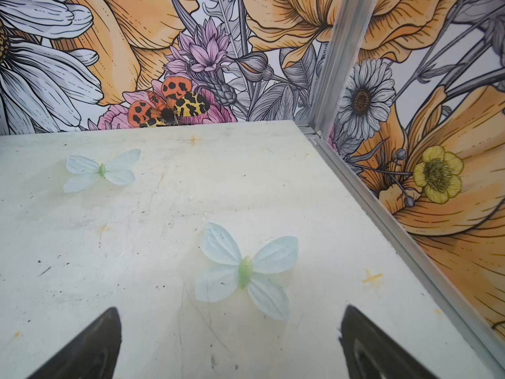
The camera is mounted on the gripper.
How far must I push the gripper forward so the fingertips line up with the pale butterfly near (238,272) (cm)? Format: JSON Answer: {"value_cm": 10}
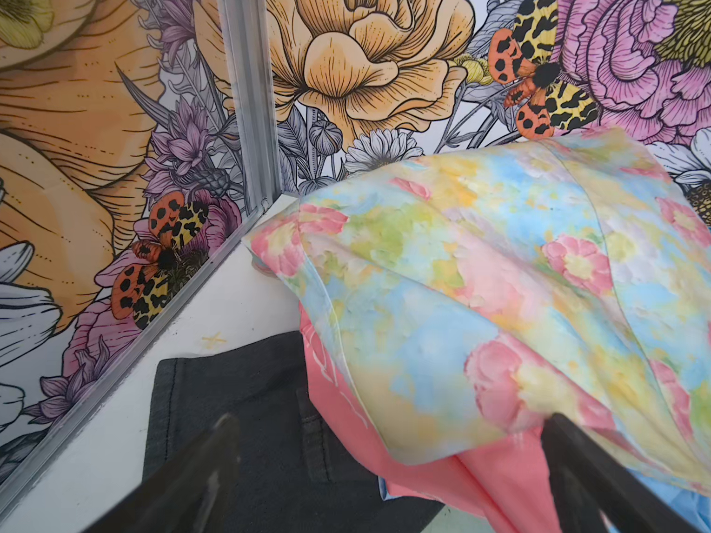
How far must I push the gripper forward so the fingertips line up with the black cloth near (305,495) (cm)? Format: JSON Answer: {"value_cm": 7}
